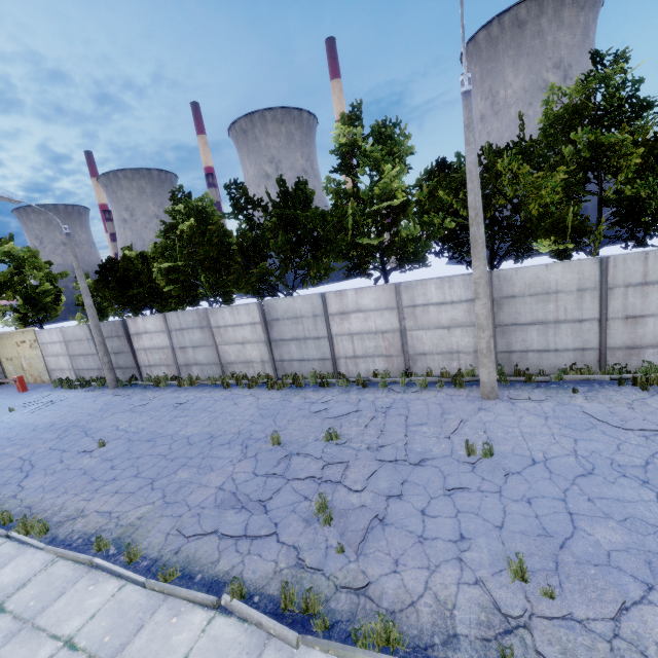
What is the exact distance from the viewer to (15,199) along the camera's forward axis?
49.3 ft

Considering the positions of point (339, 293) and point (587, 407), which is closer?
point (587, 407)

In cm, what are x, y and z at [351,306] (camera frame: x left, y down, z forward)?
(-88, -88, 1305)

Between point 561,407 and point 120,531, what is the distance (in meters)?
11.2

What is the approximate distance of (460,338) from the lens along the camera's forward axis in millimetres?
11773

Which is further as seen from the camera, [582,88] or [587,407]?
[582,88]

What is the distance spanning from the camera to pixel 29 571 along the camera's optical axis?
20.7 ft

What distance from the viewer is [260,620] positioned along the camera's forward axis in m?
4.61

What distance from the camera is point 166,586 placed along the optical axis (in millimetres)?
5367

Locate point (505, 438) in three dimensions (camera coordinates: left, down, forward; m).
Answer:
(-4.29, 2.67, 8.01)

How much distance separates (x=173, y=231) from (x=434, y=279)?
14902 mm

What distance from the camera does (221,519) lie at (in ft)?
22.5

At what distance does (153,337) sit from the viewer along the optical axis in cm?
1770

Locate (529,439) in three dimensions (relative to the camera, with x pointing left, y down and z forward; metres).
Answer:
(-4.77, 2.62, 7.81)

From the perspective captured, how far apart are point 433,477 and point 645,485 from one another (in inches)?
144

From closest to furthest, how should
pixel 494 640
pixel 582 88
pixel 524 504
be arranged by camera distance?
1. pixel 494 640
2. pixel 524 504
3. pixel 582 88

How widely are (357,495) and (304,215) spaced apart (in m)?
12.5

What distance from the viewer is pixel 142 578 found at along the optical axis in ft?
18.4

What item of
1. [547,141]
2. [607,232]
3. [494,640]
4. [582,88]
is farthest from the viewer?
[607,232]

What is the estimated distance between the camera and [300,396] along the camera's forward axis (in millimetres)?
12836

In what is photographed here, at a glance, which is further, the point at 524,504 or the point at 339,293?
the point at 339,293

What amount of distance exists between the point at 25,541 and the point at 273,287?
41.5 feet

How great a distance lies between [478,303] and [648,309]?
491 centimetres
